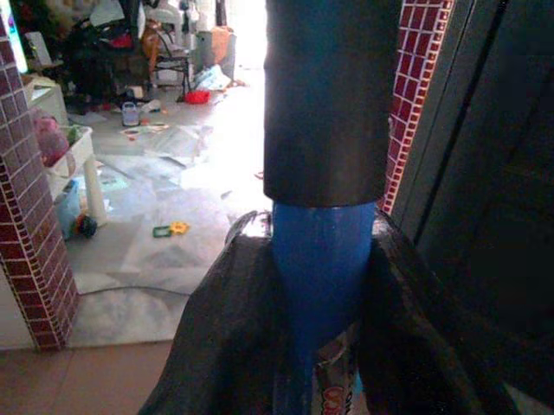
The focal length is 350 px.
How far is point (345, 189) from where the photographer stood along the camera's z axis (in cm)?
6.2

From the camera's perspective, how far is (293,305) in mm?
71

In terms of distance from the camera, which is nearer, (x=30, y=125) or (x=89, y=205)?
(x=30, y=125)

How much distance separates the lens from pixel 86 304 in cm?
106.5

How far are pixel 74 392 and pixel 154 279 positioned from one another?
394mm

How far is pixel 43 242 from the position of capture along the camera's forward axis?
847 millimetres

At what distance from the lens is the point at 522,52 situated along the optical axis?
668 mm

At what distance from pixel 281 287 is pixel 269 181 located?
2.1 cm

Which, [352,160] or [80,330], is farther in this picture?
[80,330]

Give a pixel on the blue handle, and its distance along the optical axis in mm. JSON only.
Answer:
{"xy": [320, 277], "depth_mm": 67}

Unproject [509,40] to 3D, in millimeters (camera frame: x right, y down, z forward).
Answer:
(446, -314, 673)

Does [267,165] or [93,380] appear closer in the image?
[267,165]

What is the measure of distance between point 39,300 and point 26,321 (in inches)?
3.16

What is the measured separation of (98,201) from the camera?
1361 millimetres

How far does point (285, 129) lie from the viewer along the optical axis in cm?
6.2

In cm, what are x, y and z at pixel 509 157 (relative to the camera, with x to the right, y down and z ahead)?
(49.9, -9.9, 75.2)

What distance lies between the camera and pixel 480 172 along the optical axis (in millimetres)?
796
